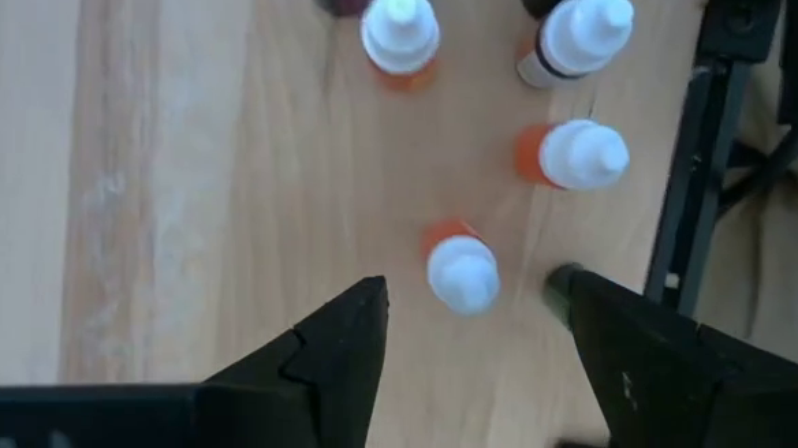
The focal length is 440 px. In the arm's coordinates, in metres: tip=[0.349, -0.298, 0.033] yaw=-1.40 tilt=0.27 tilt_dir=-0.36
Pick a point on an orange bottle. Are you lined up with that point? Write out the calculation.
Orange bottle: pixel (398, 25)
Going straight down, the gripper lands at: (474, 284)
Error right in the image ~ -0.018 m
Error up in the image ~ 0.058 m
Image right, in the arm's axes = (cos(yaw), sin(yaw)) = (cos(-1.40), sin(-1.40)) = (0.170, -0.985)
Image up, in the arm's axes = (-sin(yaw), cos(yaw)) = (0.985, 0.170)
Move = error right * image right + error up * image up = -0.018 * (0.170, -0.985) + 0.058 * (0.985, 0.170) = (0.054, 0.028) m
New position = tip + move = (0.349, -0.298) + (0.054, 0.028) = (0.403, -0.270) m
Distance to move = sqrt(0.054**2 + 0.028**2) = 0.061 m
Lined up (within 0.02 m)? 0.061 >= 0.02, so no
